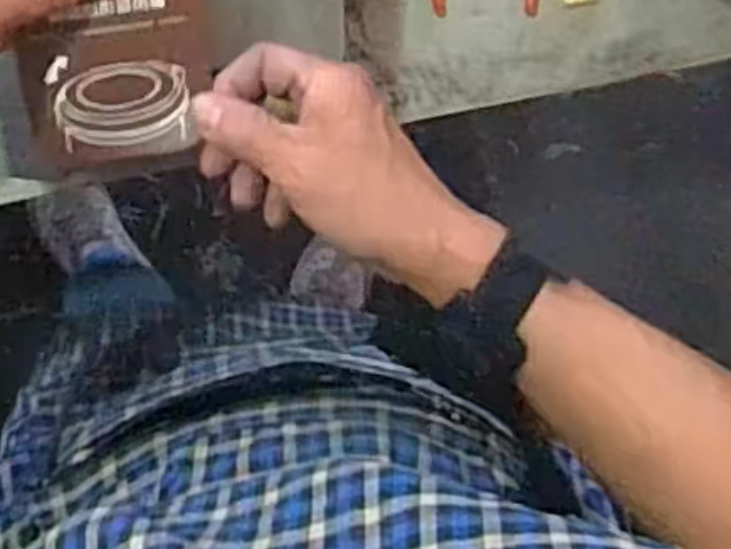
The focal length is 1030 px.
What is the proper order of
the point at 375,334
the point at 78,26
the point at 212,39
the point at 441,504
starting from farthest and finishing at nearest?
1. the point at 375,334
2. the point at 212,39
3. the point at 78,26
4. the point at 441,504

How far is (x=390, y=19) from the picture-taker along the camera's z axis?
682mm

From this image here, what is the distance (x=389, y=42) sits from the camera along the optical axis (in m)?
0.685

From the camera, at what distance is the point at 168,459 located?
0.438 metres

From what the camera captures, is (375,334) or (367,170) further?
(375,334)

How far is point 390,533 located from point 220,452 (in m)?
0.127

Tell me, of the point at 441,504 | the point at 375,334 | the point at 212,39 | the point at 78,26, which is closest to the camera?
the point at 441,504

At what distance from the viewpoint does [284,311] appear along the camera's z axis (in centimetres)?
73.1

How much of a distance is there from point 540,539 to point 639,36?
1.589ft

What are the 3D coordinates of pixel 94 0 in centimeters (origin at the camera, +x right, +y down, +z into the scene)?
(-10.3, -10.4, 38.2)

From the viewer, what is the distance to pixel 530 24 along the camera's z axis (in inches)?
27.34

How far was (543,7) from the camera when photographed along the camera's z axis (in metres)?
0.693

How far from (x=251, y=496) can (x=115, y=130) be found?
14.8 centimetres

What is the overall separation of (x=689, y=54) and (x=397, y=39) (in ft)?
0.681

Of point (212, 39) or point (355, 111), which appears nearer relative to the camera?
point (355, 111)

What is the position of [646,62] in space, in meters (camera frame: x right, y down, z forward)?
(0.197, -0.148, 0.709)

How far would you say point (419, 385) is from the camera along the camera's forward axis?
0.480 m

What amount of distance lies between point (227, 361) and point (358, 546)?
8.34 inches

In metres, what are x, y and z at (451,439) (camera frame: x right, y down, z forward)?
(0.037, 0.069, 0.455)

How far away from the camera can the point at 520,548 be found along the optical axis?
1.000 feet

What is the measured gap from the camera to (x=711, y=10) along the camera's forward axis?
0.713m

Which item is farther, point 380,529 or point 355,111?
point 355,111

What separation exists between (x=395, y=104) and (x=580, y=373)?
356 millimetres
